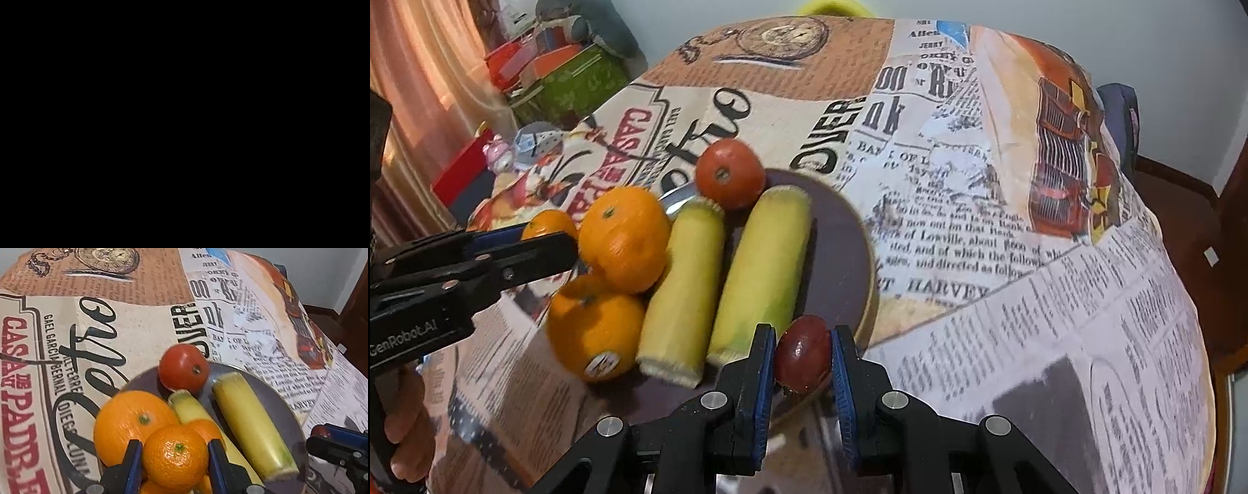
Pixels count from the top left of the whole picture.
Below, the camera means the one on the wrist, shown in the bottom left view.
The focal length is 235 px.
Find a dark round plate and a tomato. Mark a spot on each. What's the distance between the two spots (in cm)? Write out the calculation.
Dark round plate: at (291, 419), depth: about 22.2 cm
Tomato: at (183, 367), depth: about 20.8 cm
Offset in the image plane: about 12.3 cm
Depth offset = 22.2 - 20.8 = 1.4 cm
Total distance = sqrt(offset in the image plane^2 + depth offset^2) = sqrt(12.3^2 + 1.4^2) = 12.4 cm
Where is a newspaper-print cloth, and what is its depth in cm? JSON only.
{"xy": [23, 377], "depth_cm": 22.8}
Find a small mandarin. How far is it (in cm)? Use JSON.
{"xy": [176, 459], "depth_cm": 9.9}
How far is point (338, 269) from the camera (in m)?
1.425
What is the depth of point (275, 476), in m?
0.170
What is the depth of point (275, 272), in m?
0.481
